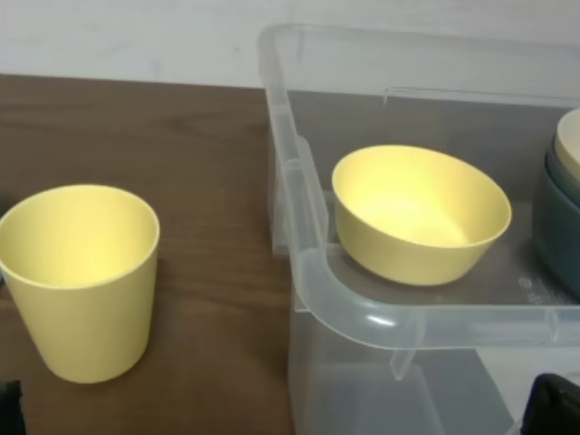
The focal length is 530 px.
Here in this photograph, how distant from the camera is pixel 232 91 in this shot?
604 mm

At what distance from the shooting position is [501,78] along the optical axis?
0.389 metres

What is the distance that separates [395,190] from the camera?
414 millimetres

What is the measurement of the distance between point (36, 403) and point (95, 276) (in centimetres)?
7.3

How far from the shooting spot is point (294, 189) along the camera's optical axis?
199mm

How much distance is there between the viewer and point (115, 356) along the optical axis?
266 mm

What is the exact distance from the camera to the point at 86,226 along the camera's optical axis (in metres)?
0.281

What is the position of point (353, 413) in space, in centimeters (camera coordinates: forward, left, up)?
(20.1, -2.4, -7.5)

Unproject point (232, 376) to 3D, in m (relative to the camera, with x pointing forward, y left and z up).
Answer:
(0.289, 0.032, -0.088)

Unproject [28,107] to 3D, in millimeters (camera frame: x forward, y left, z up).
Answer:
(522, 269, 113)

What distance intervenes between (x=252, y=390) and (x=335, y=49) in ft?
0.758

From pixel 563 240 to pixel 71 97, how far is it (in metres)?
0.483

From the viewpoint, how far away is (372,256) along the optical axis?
343 mm

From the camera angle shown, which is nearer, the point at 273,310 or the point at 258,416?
the point at 258,416

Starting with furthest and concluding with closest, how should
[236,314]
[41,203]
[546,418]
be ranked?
1. [236,314]
2. [41,203]
3. [546,418]

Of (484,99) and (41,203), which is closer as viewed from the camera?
(41,203)

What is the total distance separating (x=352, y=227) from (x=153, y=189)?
0.586 ft

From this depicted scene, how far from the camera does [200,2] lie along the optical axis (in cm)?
55.5

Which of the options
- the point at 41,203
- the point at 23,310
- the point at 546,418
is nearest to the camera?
the point at 546,418

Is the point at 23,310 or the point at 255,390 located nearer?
the point at 23,310

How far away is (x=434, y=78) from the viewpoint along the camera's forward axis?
38.3 cm

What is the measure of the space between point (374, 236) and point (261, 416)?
128 millimetres

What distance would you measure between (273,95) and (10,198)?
25.5 centimetres
